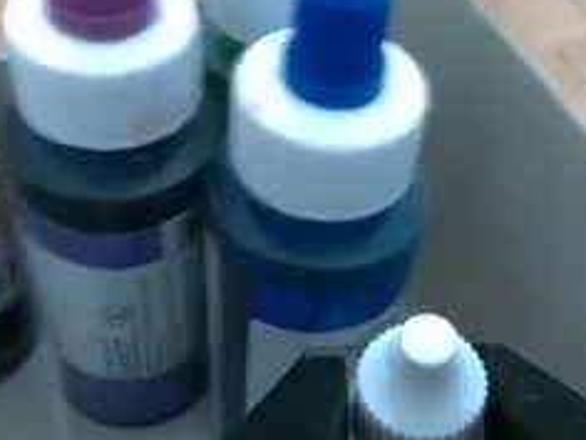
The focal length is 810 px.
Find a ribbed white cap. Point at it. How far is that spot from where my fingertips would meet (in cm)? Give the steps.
Where the fingertips would meet: pixel (407, 374), depth: about 10.9 cm
Ribbed white cap: pixel (108, 95), depth: about 11.0 cm
Forward = object depth - fingertip depth = 11.0 - 10.9 = 0.1 cm
Right of the fingertips: about -4.1 cm
Down from the fingertips: about -3.8 cm
Total distance = sqrt(forward^2 + right^2 + down^2) = sqrt(0.1^2 + (-4.1)^2 + (-3.8)^2) = 5.6 cm
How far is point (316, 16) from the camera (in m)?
0.098
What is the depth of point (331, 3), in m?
0.097
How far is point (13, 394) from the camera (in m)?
0.179
